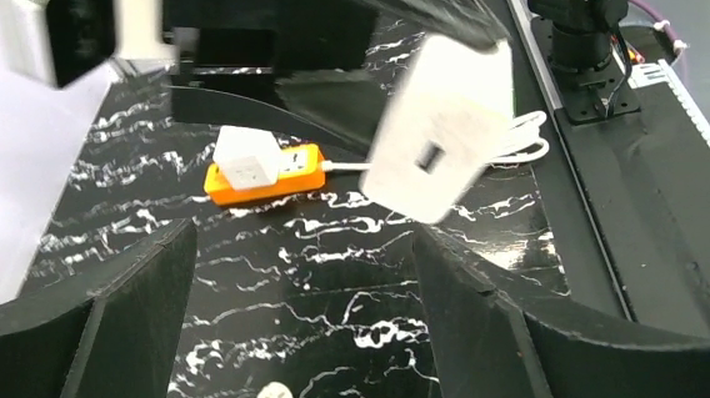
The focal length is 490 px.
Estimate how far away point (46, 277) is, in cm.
69.3
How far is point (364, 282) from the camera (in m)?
0.516
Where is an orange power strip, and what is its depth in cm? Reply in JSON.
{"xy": [303, 175], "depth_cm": 60.3}
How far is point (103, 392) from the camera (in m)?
0.085
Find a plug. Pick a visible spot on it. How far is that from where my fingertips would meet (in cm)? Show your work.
Where the fingertips would meet: at (305, 240), depth ≈ 14.9 cm
Plug: at (248, 156), depth ≈ 57.1 cm
Forward = object depth - fingertip depth = 57.1 - 14.9 = 42.2 cm
Right of the fingertips ≈ -7.3 cm
Down from the fingertips ≈ -4.3 cm
Straight-line distance = √(forward² + right² + down²) = √(42.2² + (-7.3)² + (-4.3)²) = 43.0 cm
